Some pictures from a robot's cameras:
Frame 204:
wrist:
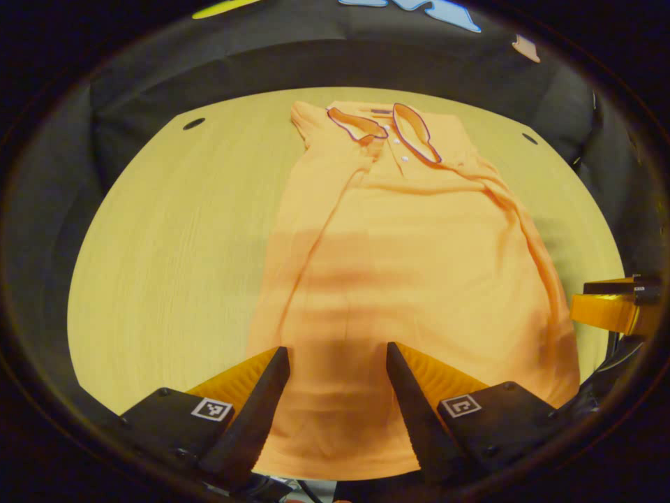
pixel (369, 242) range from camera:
0.202 m
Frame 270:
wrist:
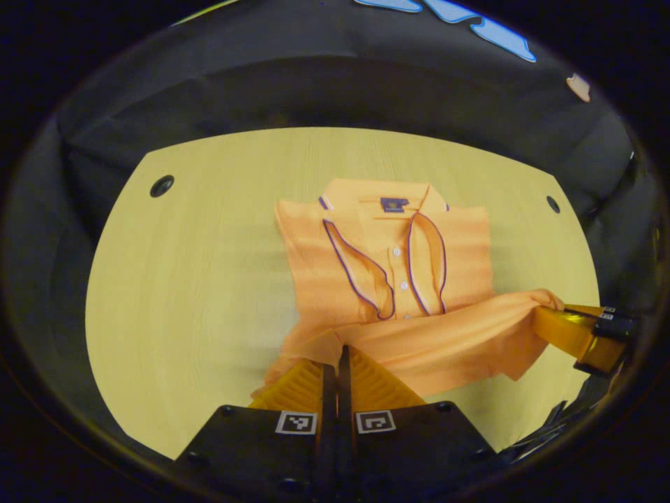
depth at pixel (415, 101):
0.327 m
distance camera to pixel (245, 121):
0.380 m
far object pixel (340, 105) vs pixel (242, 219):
pixel (340, 105)
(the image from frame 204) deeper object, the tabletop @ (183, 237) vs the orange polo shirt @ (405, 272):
the tabletop
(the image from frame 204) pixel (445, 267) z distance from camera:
0.189 m
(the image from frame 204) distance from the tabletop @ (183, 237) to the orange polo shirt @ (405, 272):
0.246 m
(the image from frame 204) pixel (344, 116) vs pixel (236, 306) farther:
pixel (344, 116)
